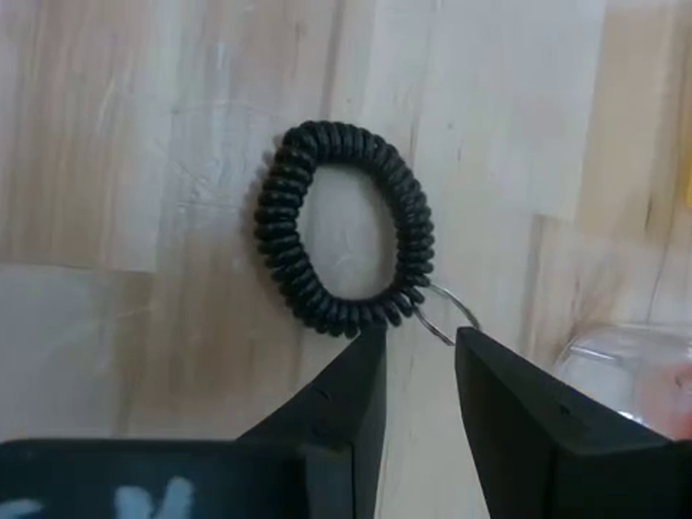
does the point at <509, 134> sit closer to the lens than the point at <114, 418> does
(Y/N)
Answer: N
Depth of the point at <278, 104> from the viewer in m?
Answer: The point at <278, 104> sits 0.109 m from the camera.
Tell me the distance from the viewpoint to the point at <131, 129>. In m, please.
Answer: Along the camera's viewing axis, the point at <131, 129> is 0.097 m out.
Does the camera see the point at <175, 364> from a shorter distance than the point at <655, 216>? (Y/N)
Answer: Y
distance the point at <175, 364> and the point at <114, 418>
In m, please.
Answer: The distance of the point at <175, 364> from the point at <114, 418> is about 0.016 m.
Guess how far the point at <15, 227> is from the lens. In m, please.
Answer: Seen from the camera, the point at <15, 227> lies at a depth of 0.090 m.
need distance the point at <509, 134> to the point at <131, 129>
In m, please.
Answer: The point at <131, 129> lies at a distance from the point at <509, 134> of about 0.104 m.
